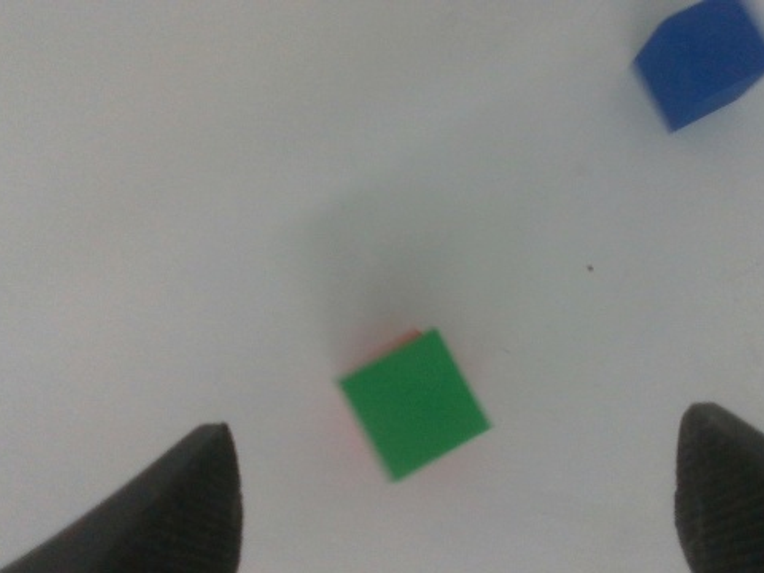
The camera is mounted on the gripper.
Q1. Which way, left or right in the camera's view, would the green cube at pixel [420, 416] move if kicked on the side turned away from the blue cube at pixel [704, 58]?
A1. right

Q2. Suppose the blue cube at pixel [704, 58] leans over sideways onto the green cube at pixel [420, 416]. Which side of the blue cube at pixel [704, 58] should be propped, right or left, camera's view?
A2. left

